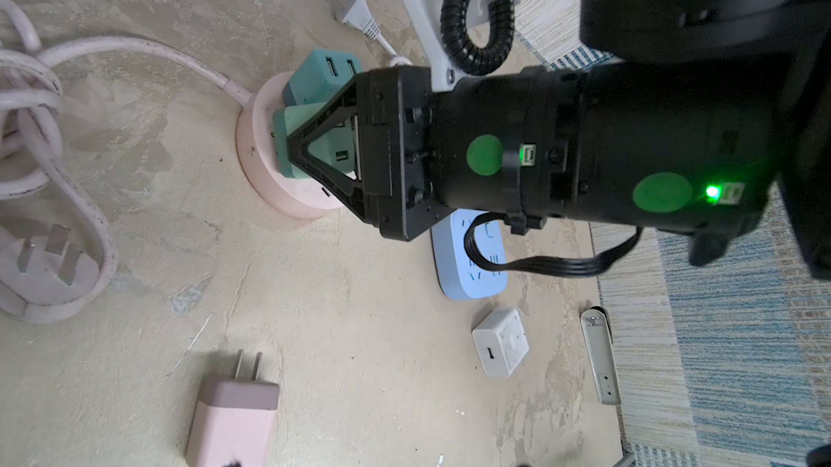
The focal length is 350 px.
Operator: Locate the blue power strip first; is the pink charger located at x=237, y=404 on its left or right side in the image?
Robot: left
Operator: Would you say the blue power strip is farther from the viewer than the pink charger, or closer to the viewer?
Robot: farther
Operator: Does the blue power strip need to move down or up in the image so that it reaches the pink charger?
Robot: down
